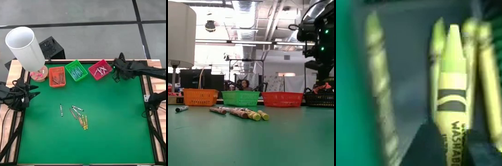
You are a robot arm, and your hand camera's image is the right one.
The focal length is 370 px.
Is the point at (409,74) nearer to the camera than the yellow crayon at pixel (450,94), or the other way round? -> the yellow crayon at pixel (450,94)
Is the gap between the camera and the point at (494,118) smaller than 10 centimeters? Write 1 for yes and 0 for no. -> 0
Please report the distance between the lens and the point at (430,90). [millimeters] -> 219 millimeters
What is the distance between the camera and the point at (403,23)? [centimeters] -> 21.5 centimeters
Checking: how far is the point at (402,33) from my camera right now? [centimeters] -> 21.4 centimeters
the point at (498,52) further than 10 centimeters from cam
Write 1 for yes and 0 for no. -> 1
